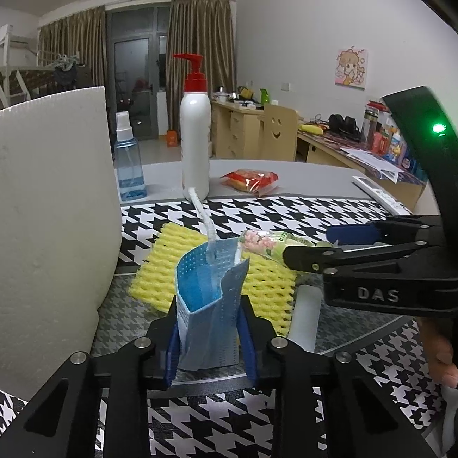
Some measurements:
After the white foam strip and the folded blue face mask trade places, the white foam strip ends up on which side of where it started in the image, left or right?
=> Left
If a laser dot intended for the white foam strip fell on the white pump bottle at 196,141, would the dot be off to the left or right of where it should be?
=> Left
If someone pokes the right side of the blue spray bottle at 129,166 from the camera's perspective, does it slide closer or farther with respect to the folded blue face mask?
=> Farther
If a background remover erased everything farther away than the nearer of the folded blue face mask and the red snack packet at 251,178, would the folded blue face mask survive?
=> Yes
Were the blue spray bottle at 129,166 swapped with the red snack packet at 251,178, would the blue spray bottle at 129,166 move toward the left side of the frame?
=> No
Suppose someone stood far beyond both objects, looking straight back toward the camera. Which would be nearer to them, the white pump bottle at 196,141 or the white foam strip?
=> The white pump bottle
